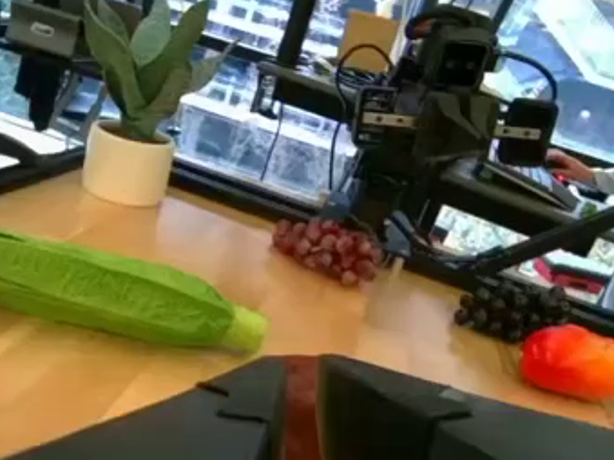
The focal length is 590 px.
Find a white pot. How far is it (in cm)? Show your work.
Position in the image: (127, 163)
Edges: (86, 154), (168, 175)
Apparent size = sqrt((168 - 86)**2 + (175 - 154)**2) = 85 px
Real size ~ 9.4 cm
Depth = focal length * real size / apparent size = 590 * 9.4 / 85 = 65.2 cm
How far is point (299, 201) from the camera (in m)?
0.795
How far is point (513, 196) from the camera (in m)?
1.094
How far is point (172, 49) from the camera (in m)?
0.590
